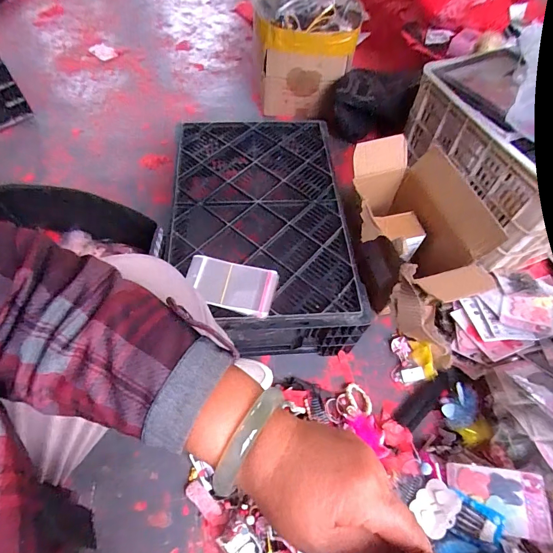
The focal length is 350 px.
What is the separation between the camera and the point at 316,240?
2.421 feet

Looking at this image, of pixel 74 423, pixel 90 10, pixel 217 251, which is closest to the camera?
pixel 74 423

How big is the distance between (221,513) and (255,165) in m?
0.727

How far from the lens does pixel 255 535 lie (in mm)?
599

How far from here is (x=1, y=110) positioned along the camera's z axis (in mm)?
1155

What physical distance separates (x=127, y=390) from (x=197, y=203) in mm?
605

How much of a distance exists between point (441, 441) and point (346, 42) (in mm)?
1050

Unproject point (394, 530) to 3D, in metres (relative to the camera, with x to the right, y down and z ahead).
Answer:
(0.066, 0.141, 0.197)

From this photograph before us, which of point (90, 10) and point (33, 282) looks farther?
point (90, 10)

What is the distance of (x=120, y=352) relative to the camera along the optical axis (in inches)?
9.13

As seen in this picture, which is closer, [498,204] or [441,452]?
[441,452]

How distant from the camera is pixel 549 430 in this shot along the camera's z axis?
58.3 centimetres

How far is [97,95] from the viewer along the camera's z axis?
4.316ft

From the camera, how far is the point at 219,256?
707 mm

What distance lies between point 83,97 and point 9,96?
238 mm

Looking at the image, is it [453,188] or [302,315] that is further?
[453,188]

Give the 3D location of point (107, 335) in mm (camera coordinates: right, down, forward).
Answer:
(-111, 39, 233)

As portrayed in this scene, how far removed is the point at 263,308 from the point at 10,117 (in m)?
1.173

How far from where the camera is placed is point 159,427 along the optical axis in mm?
221

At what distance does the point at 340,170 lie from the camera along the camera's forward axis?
1.122 meters

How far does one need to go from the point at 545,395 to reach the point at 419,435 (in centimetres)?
23.7

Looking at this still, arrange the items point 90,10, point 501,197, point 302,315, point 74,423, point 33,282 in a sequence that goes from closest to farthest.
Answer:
point 33,282 → point 74,423 → point 302,315 → point 501,197 → point 90,10

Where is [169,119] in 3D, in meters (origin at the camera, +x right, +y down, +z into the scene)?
(-0.372, -0.546, 1.230)
